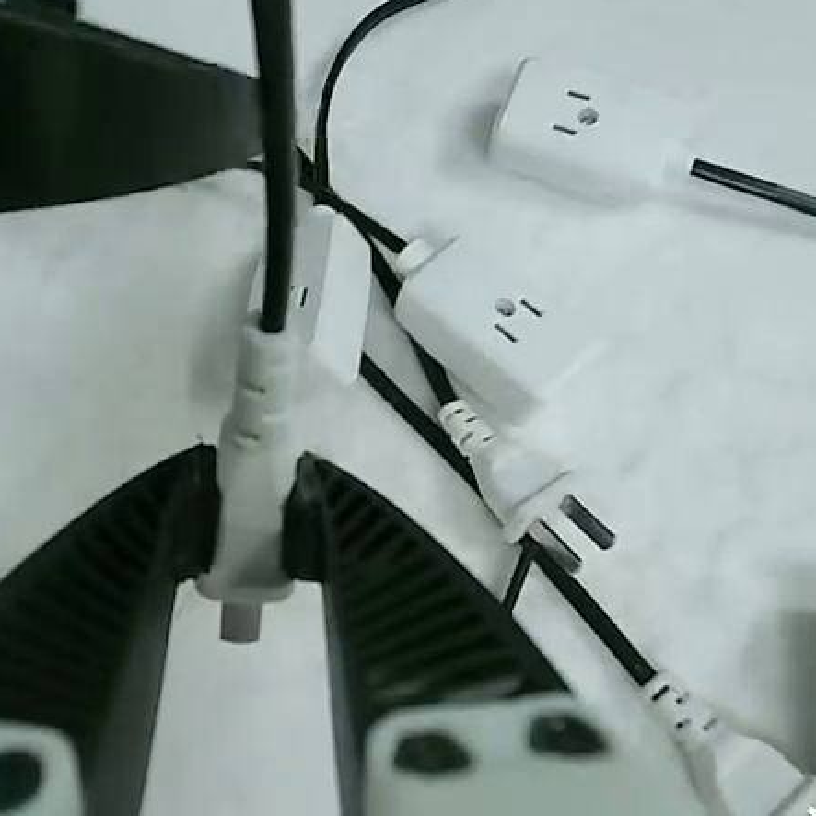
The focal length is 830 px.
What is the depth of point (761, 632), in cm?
21.0
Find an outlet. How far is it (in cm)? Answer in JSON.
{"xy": [597, 135], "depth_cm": 24.9}
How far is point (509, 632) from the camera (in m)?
0.10
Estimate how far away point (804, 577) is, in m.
0.21
